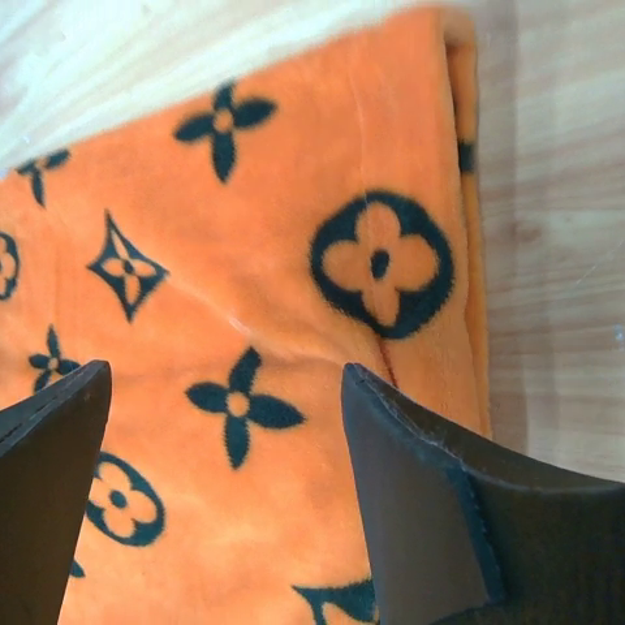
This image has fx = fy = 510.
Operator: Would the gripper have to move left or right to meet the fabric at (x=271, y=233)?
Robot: right
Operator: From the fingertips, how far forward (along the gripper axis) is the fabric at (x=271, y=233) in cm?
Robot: ~7.6 centimeters
